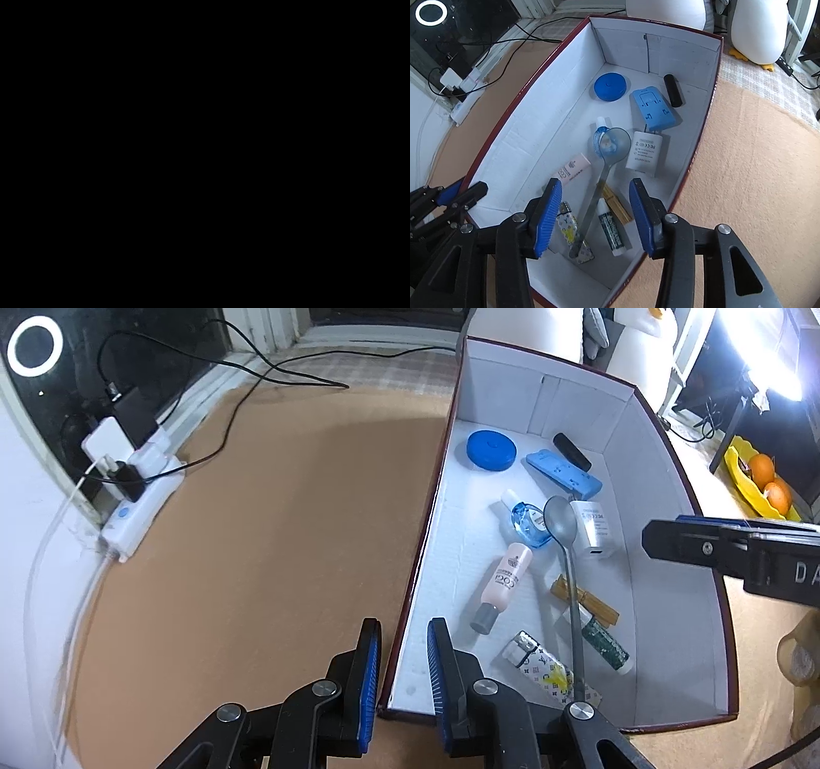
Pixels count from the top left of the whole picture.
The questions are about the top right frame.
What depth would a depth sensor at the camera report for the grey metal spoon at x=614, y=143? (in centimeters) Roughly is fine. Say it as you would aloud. Twenty-one centimetres
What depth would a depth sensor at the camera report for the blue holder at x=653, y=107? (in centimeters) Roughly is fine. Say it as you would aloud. Twenty-three centimetres
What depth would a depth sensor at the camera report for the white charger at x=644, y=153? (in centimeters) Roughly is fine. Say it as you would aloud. Twenty centimetres
